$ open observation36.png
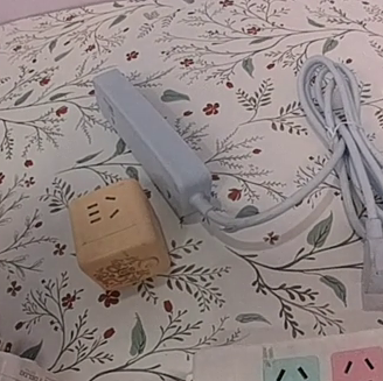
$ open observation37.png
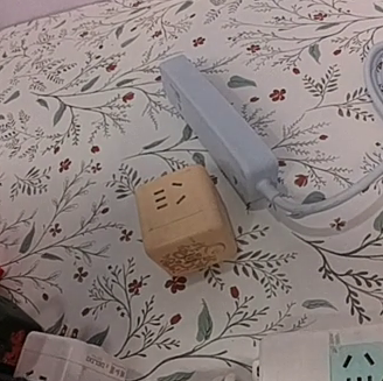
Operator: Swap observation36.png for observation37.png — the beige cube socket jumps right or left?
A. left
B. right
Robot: B.
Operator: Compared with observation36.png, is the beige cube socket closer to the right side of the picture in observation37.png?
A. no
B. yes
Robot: B.
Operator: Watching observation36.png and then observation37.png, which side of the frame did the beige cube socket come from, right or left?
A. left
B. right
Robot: A.
